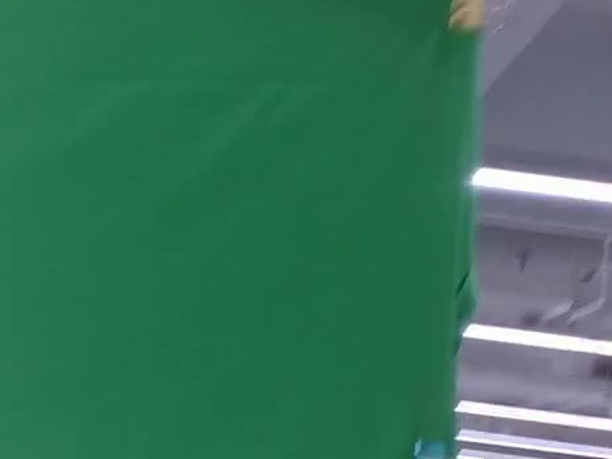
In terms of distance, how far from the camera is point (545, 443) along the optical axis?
5.069m

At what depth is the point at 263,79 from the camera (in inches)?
26.46

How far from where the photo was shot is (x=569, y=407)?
5.128m

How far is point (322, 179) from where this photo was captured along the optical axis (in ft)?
2.202

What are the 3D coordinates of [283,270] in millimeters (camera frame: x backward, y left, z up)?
(-656, 13, -23)

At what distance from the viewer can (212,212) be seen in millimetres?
652

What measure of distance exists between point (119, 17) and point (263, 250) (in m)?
0.152

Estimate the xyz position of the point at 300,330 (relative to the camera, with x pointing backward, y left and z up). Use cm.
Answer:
(-65.4, 0.3, -5.6)

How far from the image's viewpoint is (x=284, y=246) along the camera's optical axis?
2.161 feet

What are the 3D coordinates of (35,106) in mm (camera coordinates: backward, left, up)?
(-637, 146, 66)

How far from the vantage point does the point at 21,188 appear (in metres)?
0.628

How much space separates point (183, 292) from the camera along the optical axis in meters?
0.641

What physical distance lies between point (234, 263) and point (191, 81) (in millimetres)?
105

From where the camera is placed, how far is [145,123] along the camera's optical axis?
25.60 inches
